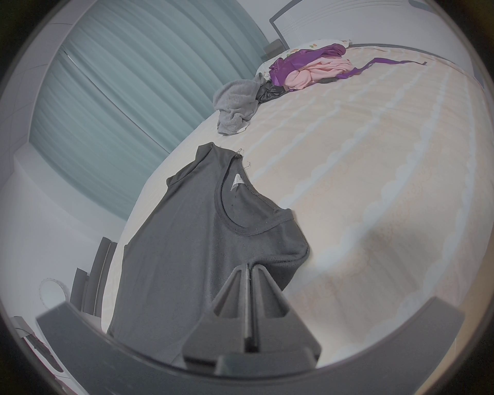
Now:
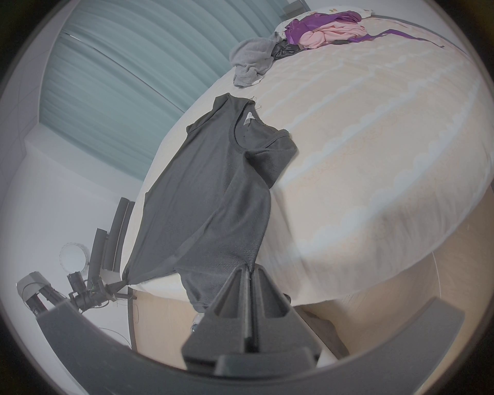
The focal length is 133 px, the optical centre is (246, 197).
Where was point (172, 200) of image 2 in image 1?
[152, 270]
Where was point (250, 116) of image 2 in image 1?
[238, 179]
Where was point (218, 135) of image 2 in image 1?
[201, 197]
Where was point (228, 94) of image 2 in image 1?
[211, 143]
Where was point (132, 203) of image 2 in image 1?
[113, 245]
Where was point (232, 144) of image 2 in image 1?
[219, 217]
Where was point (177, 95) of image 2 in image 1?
[162, 135]
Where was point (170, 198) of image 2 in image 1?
[150, 267]
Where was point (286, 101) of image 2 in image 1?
[280, 160]
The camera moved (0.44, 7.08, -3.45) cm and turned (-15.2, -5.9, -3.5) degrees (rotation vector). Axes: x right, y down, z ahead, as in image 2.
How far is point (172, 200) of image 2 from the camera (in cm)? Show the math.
Match in image 1: (152, 270)
Lens distortion: too large to triangulate
Depth by eye: about 31.5 cm
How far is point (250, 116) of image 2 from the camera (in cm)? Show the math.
Match in image 1: (238, 179)
Lens distortion: too large to triangulate
Depth by eye: about 22.5 cm
